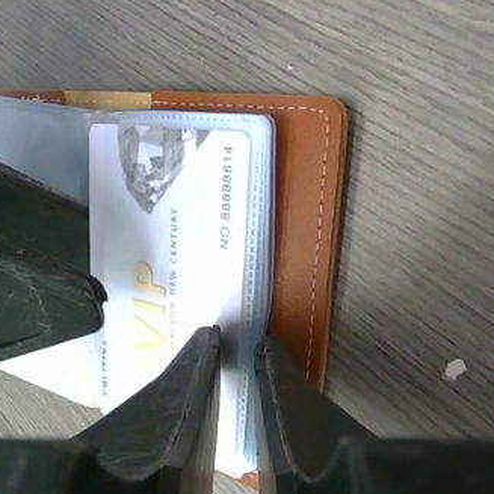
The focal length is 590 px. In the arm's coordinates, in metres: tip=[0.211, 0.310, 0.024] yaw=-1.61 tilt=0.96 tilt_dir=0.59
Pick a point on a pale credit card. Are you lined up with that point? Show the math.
Pale credit card: pixel (171, 174)
Going straight down, the gripper lands at: (234, 344)
Error right in the image: about -0.016 m
Error up in the image: about 0.042 m
Image right, in the arm's axes = (cos(yaw), sin(yaw)) = (cos(-1.61), sin(-1.61)) = (-0.039, -0.999)
Image up, in the arm's axes = (-sin(yaw), cos(yaw)) = (0.999, -0.039)
Move = error right * image right + error up * image up = -0.016 * (-0.039, -0.999) + 0.042 * (0.999, -0.039) = (0.043, 0.014) m
Target = tip + move = (0.211, 0.310) + (0.043, 0.014) = (0.254, 0.324) m
Distance to move = sqrt(0.043^2 + 0.014^2) = 0.045 m
Lined up (within 0.02 m)? 0.045 >= 0.02, so no
